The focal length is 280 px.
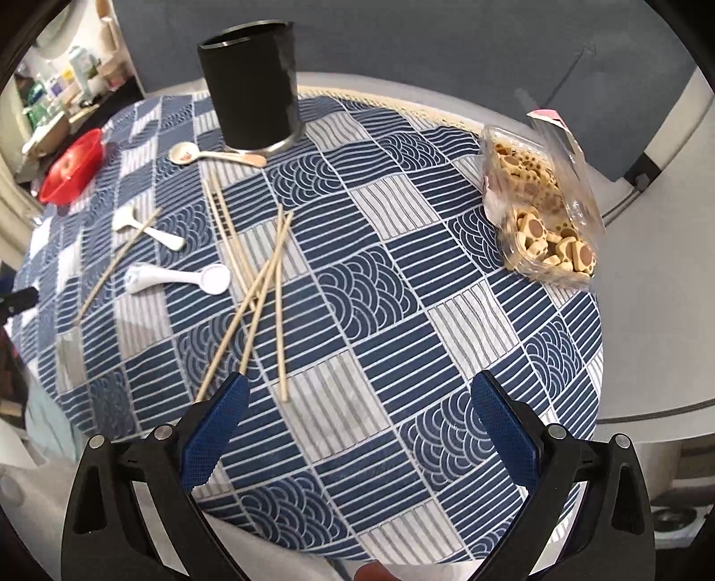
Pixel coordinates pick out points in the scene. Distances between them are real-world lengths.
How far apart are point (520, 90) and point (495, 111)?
0.07 metres

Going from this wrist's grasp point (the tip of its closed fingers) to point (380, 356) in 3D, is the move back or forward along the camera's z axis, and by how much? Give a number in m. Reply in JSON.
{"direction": "forward", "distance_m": 0.091}

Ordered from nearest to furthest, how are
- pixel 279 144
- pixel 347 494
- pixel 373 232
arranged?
pixel 347 494 < pixel 373 232 < pixel 279 144

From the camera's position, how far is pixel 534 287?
9.92 inches

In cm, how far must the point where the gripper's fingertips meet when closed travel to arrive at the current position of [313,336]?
10.0

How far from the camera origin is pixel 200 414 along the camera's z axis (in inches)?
2.91

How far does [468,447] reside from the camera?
196 mm

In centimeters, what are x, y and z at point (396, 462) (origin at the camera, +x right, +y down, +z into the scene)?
(3.2, 13.2, 19.0)

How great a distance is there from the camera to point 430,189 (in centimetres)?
28.6

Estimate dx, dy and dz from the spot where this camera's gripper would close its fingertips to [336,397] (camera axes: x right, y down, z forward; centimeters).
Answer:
(-1.6, 4.2, 7.8)

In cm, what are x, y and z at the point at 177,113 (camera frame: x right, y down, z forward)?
(-32.7, -33.7, 33.9)

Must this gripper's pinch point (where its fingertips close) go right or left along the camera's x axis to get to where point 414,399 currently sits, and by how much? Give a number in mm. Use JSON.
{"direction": "right", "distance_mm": 46}

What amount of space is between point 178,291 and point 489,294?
0.30m

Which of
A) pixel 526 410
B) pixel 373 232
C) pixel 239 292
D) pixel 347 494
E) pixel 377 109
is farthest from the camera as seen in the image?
pixel 377 109

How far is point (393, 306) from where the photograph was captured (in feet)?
0.77

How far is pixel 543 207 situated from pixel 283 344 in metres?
0.31

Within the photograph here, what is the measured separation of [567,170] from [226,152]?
0.37 meters

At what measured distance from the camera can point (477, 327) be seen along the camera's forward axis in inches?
9.18

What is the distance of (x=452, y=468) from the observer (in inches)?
7.44

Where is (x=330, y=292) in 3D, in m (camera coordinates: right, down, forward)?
(-0.022, -0.004, 0.237)

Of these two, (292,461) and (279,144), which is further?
(279,144)

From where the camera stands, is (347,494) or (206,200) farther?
(206,200)

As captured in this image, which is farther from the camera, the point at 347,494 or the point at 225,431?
the point at 347,494

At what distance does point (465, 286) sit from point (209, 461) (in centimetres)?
24.2

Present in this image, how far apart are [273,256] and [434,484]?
243 millimetres

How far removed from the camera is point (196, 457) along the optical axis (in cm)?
6.2

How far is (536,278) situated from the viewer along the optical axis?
0.24m
